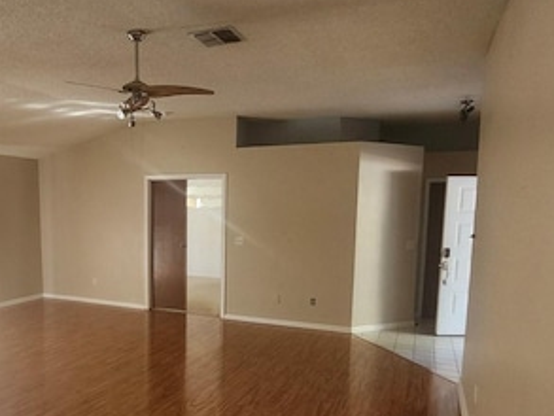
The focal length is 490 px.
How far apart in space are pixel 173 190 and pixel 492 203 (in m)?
4.83

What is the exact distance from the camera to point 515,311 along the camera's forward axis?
2.31 metres

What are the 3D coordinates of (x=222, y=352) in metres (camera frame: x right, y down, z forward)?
(-0.61, 1.57, 5.16)

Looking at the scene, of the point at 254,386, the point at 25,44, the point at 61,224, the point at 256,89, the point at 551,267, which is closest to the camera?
the point at 551,267

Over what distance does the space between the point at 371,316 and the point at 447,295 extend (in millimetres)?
895

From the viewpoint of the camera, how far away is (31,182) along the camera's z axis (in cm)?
754

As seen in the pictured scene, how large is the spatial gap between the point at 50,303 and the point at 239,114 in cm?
421

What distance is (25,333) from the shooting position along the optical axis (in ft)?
18.0

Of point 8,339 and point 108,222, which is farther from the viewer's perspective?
point 108,222

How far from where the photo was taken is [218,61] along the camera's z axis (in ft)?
13.4

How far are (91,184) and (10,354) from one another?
3.36 m

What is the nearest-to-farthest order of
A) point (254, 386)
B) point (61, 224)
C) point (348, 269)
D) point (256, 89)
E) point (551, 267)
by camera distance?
point (551, 267), point (254, 386), point (256, 89), point (348, 269), point (61, 224)

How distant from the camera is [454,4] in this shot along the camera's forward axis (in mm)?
3281

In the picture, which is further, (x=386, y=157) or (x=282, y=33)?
(x=386, y=157)

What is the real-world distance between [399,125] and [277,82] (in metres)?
3.15

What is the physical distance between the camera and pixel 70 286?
7.65 meters

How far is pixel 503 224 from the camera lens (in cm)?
281

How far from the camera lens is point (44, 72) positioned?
4.02 m

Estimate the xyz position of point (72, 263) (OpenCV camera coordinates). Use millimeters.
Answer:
(-3388, 911, 7615)

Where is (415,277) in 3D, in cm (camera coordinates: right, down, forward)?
(175, 98, 713)

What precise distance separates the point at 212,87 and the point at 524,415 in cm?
393

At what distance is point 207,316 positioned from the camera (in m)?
6.90

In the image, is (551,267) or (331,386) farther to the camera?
(331,386)
